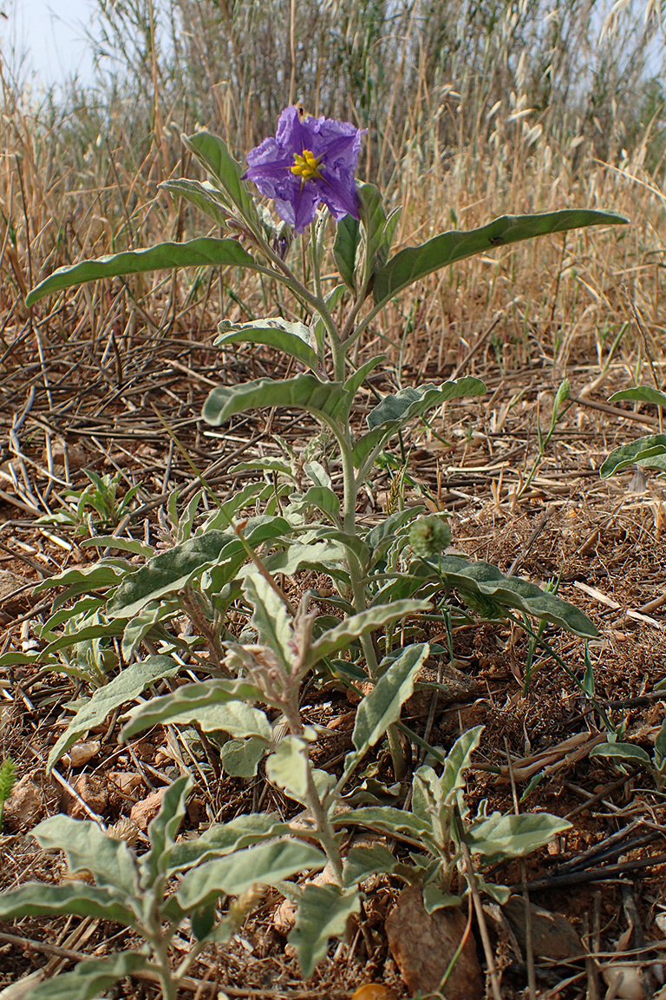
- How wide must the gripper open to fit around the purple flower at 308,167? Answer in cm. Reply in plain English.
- The real-world width of the purple flower at 308,167 is close to 3.2 centimetres.
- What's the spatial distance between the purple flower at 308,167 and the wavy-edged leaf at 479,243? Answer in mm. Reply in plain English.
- The purple flower at 308,167 and the wavy-edged leaf at 479,243 are 52 millimetres apart.
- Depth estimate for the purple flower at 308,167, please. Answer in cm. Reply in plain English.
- The camera sees the purple flower at 308,167 at a depth of 26.3 centimetres.
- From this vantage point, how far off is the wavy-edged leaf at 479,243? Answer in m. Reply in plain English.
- The distance from the camera to the wavy-edged leaf at 479,243 is 0.255 metres.
